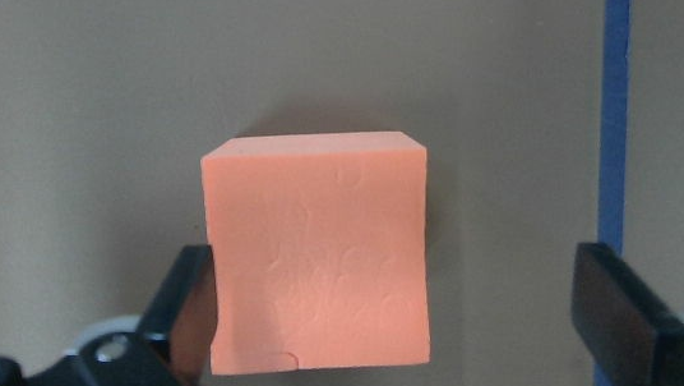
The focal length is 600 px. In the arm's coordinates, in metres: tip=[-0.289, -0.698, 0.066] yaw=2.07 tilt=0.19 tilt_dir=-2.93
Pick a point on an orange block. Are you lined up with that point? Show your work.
Orange block: pixel (315, 253)
Going straight down, the gripper lands at: (392, 260)
Offset right in the picture ≈ -0.021 m
Offset up in the picture ≈ 0.002 m
Picture right, in the arm's axes = (cos(yaw), sin(yaw)) = (cos(2.07), sin(2.07)) = (-0.479, 0.878)
Picture up, in the arm's axes = (-sin(yaw), cos(yaw)) = (-0.878, -0.479)
Move = offset right × picture right + offset up × picture up = -0.021 × (-0.479, 0.878) + 0.002 × (-0.878, -0.479) = (0.008, -0.019) m
Goal = tip + move = (-0.289, -0.698) + (0.008, -0.019) = (-0.281, -0.717) m
Distance to move = √(0.008² + (-0.019)²) = 0.021 m
Lined up (within 0.02 m)? 0.021 ≥ 0.02, so no
